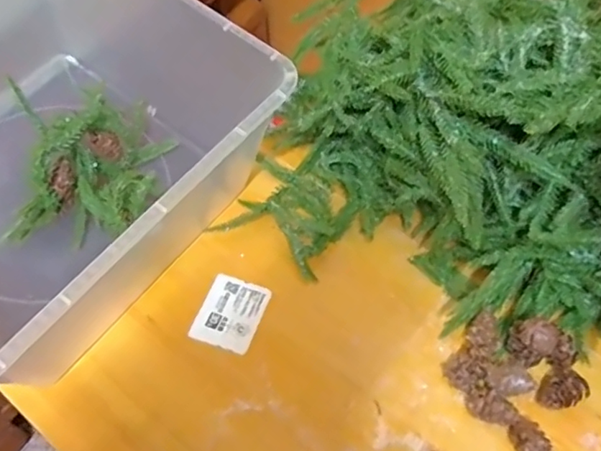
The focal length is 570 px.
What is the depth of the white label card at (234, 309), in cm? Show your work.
Edge pixels: (244, 281), (215, 346)
True size ≈ 5.6 cm
Size in pixels = √((244 - 215)² + (346 - 281)²) = 71 px
Depth = focal length × true size / size in pixels = 570 × 5.6 / 71 = 45.0 cm
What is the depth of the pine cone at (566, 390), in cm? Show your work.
Edge pixels: (536, 392), (590, 392)
True size ≈ 3.8 cm
Size in pixels = 590 - 536 = 54 px
Depth = focal length × true size / size in pixels = 570 × 3.8 / 54 = 40.1 cm
